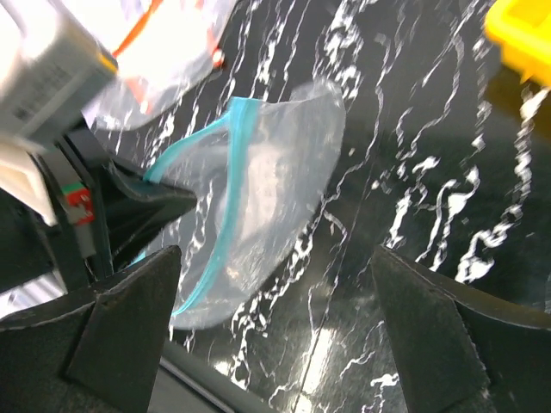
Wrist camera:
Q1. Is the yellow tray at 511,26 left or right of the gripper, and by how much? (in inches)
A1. right: 7.4

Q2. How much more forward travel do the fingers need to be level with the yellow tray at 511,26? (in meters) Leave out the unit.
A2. 0.202

